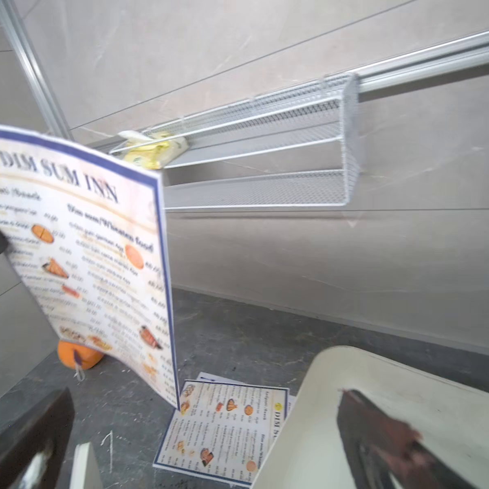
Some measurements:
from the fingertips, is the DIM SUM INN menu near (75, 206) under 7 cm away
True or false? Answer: False
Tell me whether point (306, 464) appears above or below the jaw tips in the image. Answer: Below
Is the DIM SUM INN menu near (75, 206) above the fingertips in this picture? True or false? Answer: True
